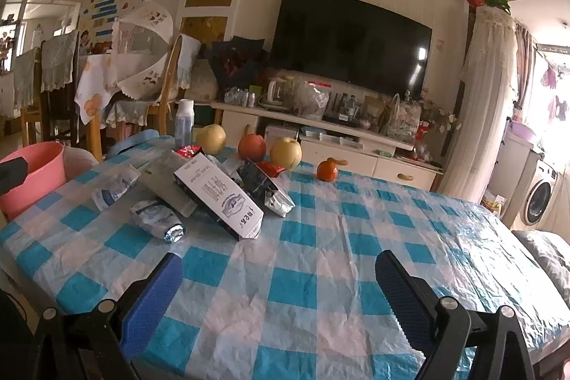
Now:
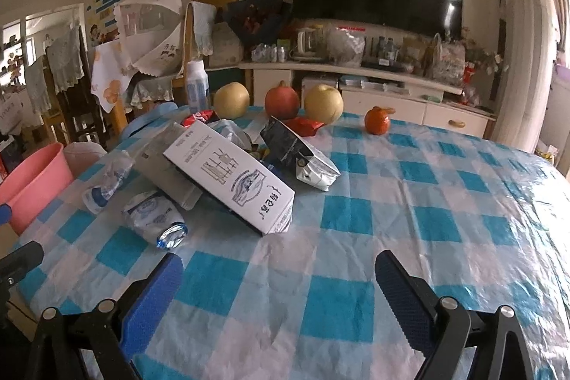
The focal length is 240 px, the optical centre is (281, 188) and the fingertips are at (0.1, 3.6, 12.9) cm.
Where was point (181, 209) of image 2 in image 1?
[180, 215]
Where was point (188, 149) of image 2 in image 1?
[193, 173]
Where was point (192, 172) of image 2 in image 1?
[195, 190]
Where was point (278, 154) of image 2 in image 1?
[250, 187]
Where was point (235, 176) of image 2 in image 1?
[225, 196]
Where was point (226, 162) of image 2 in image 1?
[219, 186]
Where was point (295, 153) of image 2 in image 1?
[265, 187]
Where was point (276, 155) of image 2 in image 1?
[249, 187]
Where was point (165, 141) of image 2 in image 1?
[166, 164]
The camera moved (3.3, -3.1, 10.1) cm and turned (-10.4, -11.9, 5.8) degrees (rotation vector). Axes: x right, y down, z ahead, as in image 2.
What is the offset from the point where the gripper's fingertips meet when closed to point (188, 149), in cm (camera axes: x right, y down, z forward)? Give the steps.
Match in image 1: (193, 173)
Lens distortion: small
Corrected for the turn = (193, 173) rotated by (10.4, 11.9, -5.8) degrees = (242, 137)
Disparity in x = 242 - 188 = 54 px
Pixels from centre = 242 - 281 = -39 px
Depth = (focal length × move right - pixels from centre × move ahead) / disparity = (240 × 3.3 - (-39) × 10.1) / 54 = (792 - (-393.9)) / 54 = 1185.9 / 54 = 22.0 cm
Right of the camera ≈ -9.0 cm
Down from the camera ≈ -3.8 cm
From the fingertips = (right, down, depth) - fingertips = (-9.0, -3.8, 22.0) - (0.1, 3.6, 12.9) = (-9.1, -7.4, 9.1) cm
Between the fingers? no
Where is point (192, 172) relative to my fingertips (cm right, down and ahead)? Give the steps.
Match in image 1: (195, 190)
Lens distortion: small
Corrected for the turn = (195, 190) rotated by (10.4, 11.9, -5.8) degrees = (246, 153)
Disparity in x = 246 - 192 = 54 px
Pixels from centre = 246 - 281 = -35 px
Depth = (focal length × move right - pixels from centre × move ahead) / disparity = (240 × 3.3 - (-35) × 10.1) / 54 = (792 - (-353.5)) / 54 = 1145.5 / 54 = 21.2 cm
Right of the camera ≈ -8.3 cm
Down from the camera ≈ -1.4 cm
From the fingertips = (right, down, depth) - fingertips = (-8.3, -1.4, 21.2) - (0.1, 3.6, 12.9) = (-8.4, -5.0, 8.3) cm
Between the fingers? no
